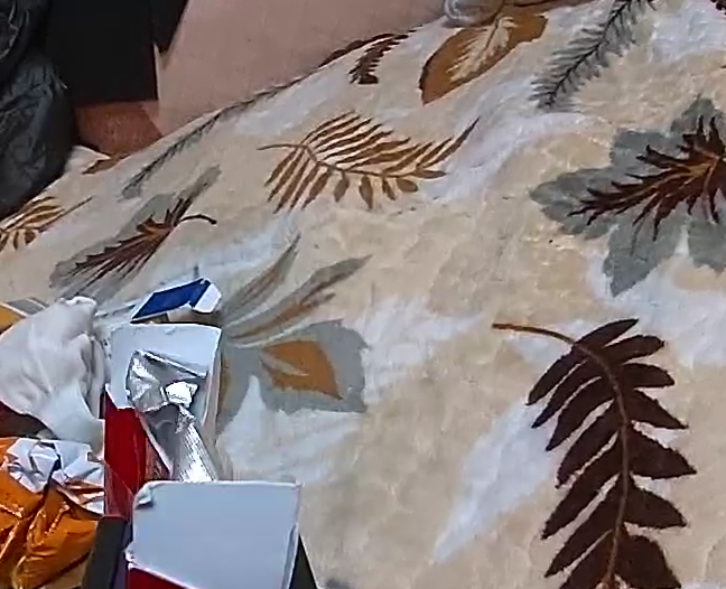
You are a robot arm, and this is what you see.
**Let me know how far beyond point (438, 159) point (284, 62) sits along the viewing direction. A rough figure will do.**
Approximately 26 cm.

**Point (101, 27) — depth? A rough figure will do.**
Approximately 67 cm.

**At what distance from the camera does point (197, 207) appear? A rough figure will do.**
Approximately 49 cm.

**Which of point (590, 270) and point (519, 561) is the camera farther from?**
Point (590, 270).

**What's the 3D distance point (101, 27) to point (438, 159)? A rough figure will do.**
Approximately 44 cm.

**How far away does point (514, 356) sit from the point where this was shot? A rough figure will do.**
Approximately 28 cm.

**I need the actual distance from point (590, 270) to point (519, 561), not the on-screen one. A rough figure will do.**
Approximately 15 cm.

